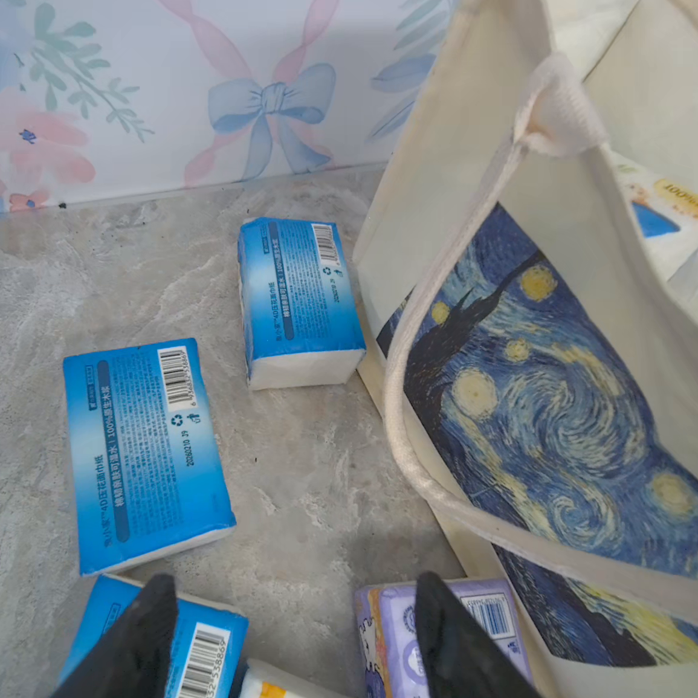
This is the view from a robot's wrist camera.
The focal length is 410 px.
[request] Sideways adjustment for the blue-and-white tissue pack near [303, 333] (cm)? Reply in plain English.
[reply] Roughly 0.5 cm to the right for the blue-and-white tissue pack near [303, 333].
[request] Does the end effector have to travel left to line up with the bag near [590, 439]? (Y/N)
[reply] N
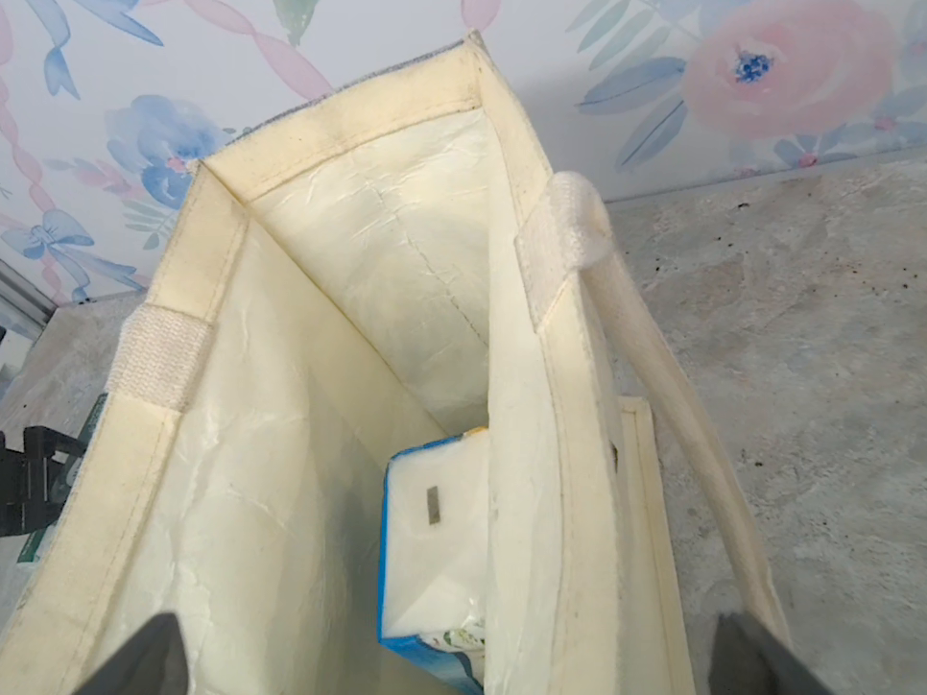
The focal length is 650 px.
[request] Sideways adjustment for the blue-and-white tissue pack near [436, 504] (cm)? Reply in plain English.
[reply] Roughly 1.6 cm to the left for the blue-and-white tissue pack near [436, 504].
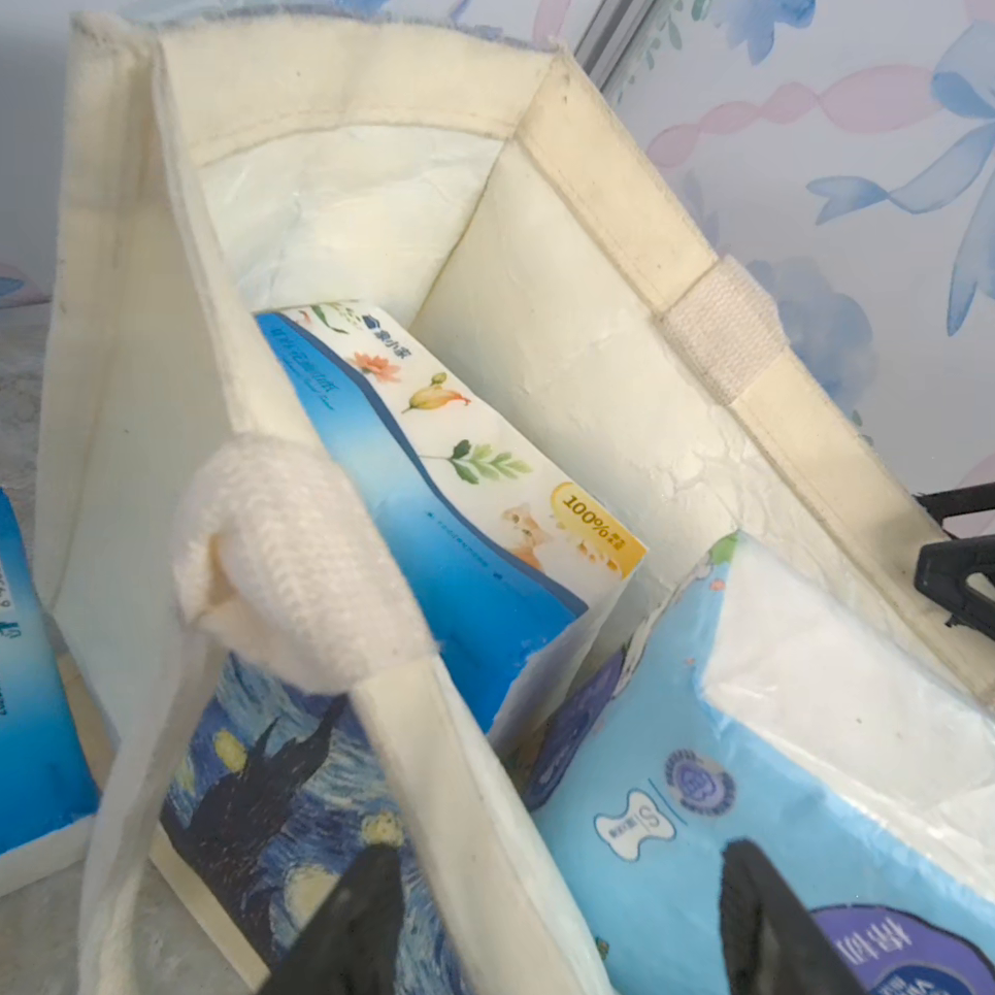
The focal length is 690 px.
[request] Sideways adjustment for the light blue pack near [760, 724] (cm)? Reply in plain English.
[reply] Roughly 3.8 cm to the right for the light blue pack near [760, 724].
